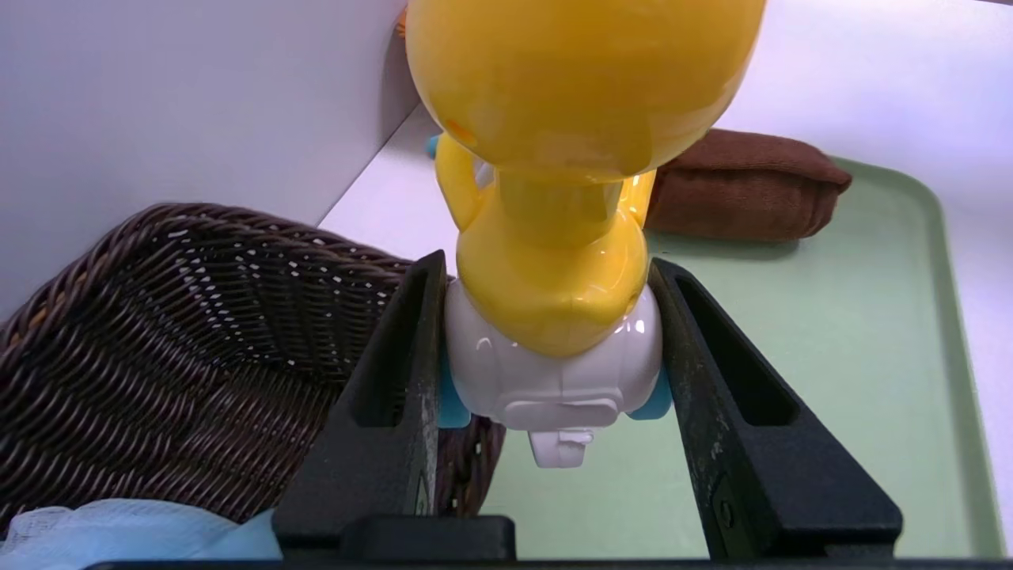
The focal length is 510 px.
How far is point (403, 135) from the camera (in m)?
0.446
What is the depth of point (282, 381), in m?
0.291
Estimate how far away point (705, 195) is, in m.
0.331
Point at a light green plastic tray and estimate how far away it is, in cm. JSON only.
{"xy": [839, 299], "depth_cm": 34.0}
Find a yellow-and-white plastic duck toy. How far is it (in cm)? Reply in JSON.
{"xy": [574, 88], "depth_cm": 6.3}
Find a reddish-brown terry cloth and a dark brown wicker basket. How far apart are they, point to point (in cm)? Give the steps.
Reddish-brown terry cloth: at (750, 187), depth: about 32.7 cm
Dark brown wicker basket: at (180, 351), depth: about 26.2 cm
Difference in the image plane: about 34.1 cm
Depth difference = 32.7 - 26.2 = 6.5 cm
Total distance = sqrt(difference in the image plane^2 + depth difference^2) = sqrt(34.1^2 + 6.5^2) = 34.7 cm
